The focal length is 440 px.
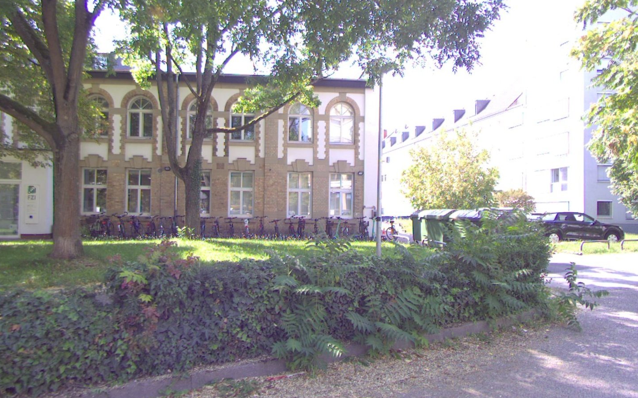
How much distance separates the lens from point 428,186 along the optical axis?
35608mm

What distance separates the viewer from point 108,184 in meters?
20.5

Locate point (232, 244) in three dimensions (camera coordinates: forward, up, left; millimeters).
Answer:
(13269, -1337, 2661)

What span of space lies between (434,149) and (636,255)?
25257mm

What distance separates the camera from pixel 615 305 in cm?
723

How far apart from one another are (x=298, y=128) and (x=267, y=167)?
2526mm

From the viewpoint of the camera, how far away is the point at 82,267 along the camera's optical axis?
25.6ft

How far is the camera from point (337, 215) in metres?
19.7

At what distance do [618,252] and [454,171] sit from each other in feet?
71.0

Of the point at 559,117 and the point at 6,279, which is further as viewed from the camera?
the point at 559,117

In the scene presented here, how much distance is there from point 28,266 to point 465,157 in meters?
33.5

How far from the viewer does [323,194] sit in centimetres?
2202

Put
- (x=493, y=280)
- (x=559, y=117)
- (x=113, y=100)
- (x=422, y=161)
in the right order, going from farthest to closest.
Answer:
(x=559, y=117) → (x=422, y=161) → (x=113, y=100) → (x=493, y=280)

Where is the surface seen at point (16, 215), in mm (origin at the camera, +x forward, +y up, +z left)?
(18150, -666, 13047)

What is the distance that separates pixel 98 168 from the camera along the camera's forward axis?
75.1 ft

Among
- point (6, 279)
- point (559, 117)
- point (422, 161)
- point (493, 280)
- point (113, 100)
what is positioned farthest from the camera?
point (559, 117)

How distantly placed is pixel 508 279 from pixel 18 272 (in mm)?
7742

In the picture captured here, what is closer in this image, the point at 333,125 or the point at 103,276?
the point at 103,276

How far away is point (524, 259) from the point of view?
6181mm

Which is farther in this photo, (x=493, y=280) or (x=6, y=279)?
(x=6, y=279)

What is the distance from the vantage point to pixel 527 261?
6220 millimetres

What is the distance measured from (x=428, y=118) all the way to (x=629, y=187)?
1746 inches

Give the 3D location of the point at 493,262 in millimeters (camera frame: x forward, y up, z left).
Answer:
(5711, -780, -2212)
